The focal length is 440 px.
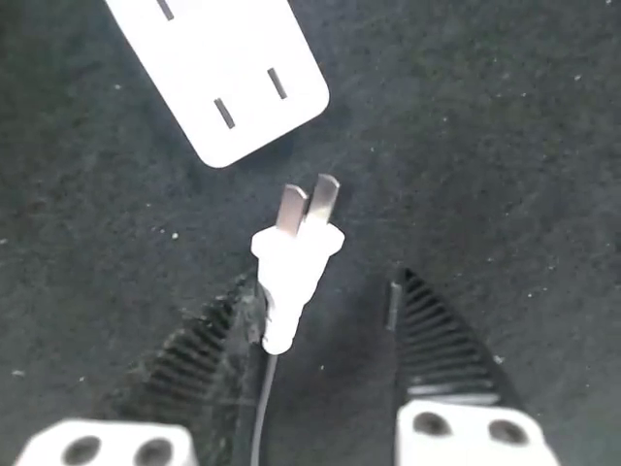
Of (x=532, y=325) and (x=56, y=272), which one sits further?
(x=532, y=325)

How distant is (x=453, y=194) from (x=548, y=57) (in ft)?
0.142

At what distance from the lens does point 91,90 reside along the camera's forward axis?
9.9cm

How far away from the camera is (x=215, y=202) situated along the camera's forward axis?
0.371 ft

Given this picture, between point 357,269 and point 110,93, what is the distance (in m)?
0.078

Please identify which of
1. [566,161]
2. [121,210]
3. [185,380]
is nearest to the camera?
[185,380]

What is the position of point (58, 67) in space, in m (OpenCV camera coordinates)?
(-0.054, -0.035, 0.096)

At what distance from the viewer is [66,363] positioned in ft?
0.396

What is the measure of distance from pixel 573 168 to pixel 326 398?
0.104 m

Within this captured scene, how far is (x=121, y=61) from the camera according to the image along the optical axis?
0.322 feet

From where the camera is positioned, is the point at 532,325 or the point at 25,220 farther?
the point at 532,325

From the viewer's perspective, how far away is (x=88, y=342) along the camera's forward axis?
120 millimetres

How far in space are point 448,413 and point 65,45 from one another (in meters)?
0.106

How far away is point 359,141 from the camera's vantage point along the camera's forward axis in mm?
115

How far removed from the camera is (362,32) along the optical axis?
106 millimetres

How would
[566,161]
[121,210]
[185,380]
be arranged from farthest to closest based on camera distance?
[566,161], [121,210], [185,380]

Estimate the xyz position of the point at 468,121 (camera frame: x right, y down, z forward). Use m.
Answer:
(0.044, -0.028, 0.120)

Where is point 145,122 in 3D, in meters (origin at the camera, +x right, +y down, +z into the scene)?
(-0.037, -0.024, 0.103)

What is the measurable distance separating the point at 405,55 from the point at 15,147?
3.71 inches

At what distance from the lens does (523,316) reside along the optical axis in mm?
148

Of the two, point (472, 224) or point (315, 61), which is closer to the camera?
point (315, 61)

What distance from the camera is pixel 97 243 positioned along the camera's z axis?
0.111 m

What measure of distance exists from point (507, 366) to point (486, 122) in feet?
0.283
